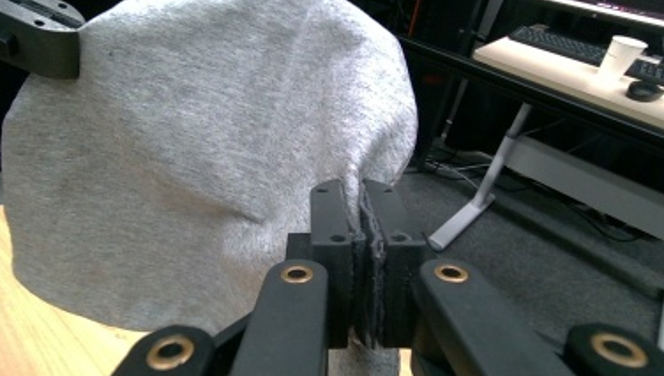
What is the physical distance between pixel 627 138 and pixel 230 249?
35.75 inches

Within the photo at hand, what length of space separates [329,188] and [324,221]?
1.8 centimetres

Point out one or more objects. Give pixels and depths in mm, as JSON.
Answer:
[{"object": "paper cup", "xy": [620, 57], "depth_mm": 965}]

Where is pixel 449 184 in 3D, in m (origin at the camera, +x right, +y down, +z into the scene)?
(0.541, -0.017, 1.794)

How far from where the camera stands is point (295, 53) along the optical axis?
0.158 metres

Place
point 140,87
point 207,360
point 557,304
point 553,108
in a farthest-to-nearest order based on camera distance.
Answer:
point 557,304 > point 553,108 > point 140,87 > point 207,360

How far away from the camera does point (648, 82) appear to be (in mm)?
1003

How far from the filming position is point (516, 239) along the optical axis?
1562 millimetres

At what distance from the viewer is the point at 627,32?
1145 mm

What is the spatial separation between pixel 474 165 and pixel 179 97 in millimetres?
1895

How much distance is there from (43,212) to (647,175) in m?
1.975

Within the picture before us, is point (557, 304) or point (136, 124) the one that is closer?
point (136, 124)

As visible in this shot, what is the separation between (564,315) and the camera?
1304 millimetres

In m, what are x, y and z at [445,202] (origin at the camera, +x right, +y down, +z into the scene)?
(0.493, 0.061, 1.687)

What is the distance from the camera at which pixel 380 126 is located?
4.56 inches

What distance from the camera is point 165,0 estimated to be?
0.488ft

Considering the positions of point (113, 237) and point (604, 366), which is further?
point (113, 237)

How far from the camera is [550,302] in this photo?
1335mm
